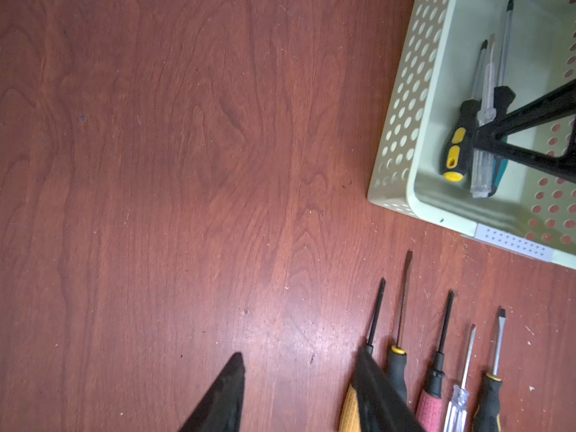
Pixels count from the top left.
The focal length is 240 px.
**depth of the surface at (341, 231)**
24.9 centimeters

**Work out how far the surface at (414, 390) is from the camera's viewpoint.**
26.2 centimeters

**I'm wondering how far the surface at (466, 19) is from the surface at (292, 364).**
40.1 centimeters

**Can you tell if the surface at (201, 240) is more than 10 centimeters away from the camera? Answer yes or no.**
yes

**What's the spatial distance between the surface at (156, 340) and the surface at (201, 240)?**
9.3 centimeters

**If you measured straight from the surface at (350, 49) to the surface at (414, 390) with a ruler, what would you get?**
35.5 centimeters

